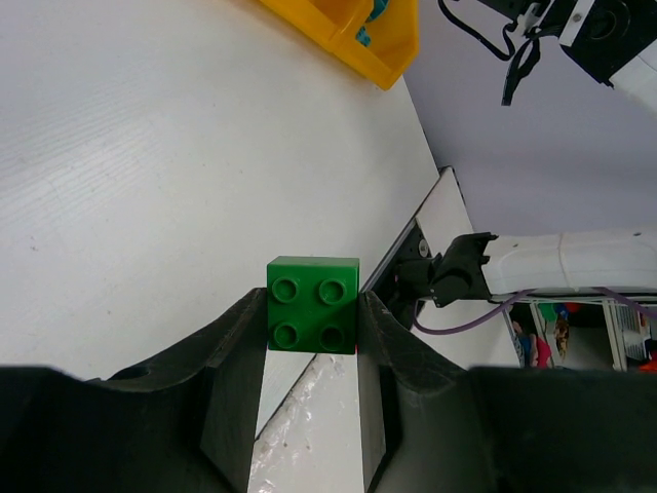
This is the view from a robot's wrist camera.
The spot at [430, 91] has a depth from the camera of 71.0 centimeters.
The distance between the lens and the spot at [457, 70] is 66.7 centimeters.
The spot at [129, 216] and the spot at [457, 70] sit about 58.3 centimeters from each other.
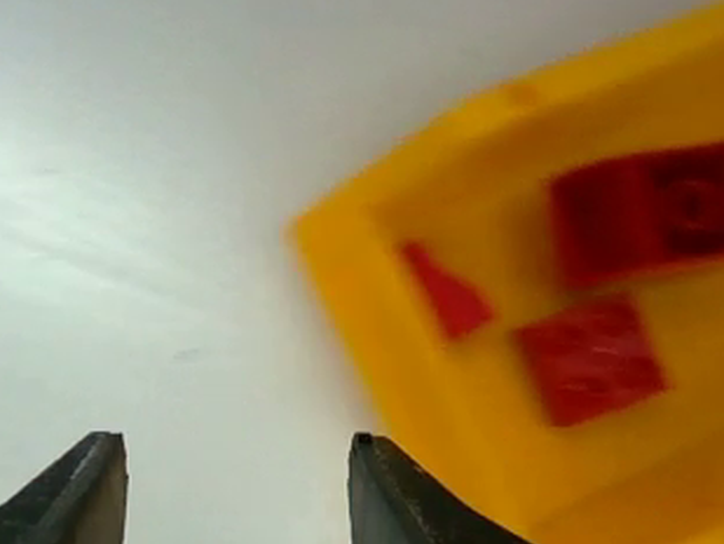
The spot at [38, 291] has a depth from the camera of 26.6 centimeters.
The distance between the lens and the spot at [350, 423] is 27.5 centimeters.
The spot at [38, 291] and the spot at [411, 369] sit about 11.4 centimeters from each other.
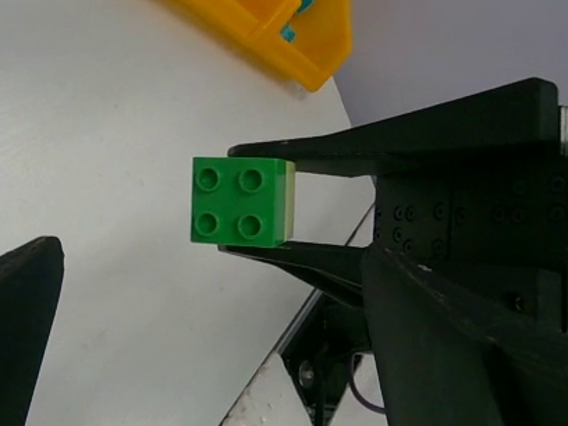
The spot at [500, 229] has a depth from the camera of 20.2 centimeters.
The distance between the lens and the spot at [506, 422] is 7.6 centimeters.
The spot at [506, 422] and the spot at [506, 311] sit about 2.7 centimeters from each other.
